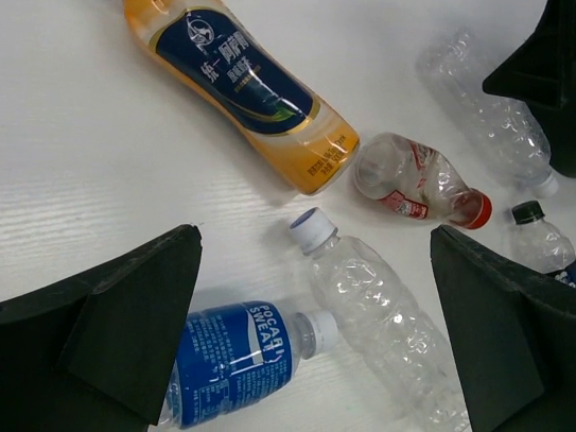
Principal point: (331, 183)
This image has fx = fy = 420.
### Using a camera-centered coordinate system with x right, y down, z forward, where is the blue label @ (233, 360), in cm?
(-5.7, 10.3, 24.1)

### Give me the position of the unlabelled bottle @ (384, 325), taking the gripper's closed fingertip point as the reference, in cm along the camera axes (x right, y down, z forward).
(4.6, 9.1, 16.2)

